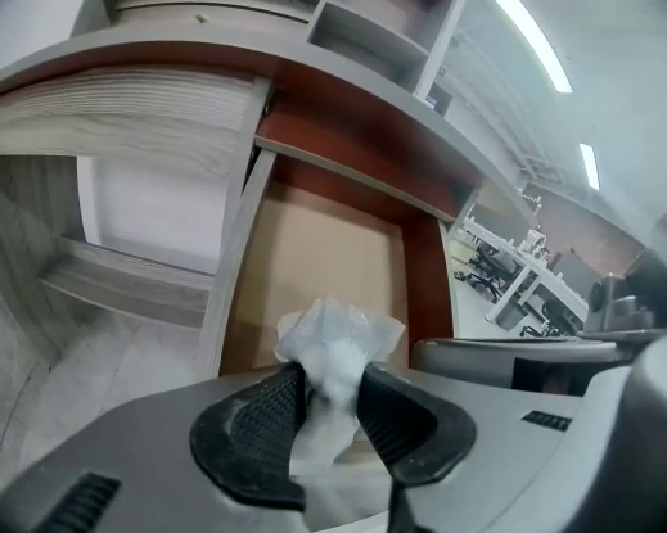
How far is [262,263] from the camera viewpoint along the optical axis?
0.164 m

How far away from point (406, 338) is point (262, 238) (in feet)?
0.585

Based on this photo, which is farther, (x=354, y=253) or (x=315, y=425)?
(x=354, y=253)

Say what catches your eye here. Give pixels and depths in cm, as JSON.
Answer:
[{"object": "open desk drawer", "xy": [320, 258], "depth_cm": 18.6}, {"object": "crumpled white tissue", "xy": [337, 337], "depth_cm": 8.9}]

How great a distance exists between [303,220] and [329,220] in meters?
0.028

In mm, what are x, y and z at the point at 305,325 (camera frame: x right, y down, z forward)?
(-14, 30, 94)

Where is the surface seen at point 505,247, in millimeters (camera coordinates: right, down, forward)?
(1850, -206, 1671)

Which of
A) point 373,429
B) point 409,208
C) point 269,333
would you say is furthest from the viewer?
point 409,208

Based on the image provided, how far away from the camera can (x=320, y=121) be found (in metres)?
0.125

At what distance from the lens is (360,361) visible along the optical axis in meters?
0.086

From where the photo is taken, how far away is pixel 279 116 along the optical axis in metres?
0.119

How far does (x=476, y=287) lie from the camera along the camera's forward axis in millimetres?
2595

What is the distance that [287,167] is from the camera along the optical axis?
17.2 centimetres

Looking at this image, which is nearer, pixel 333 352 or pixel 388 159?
pixel 333 352

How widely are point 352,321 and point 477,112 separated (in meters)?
4.587

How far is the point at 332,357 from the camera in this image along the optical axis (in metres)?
0.085

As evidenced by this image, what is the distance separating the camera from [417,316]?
193 mm

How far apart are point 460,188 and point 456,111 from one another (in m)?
4.258
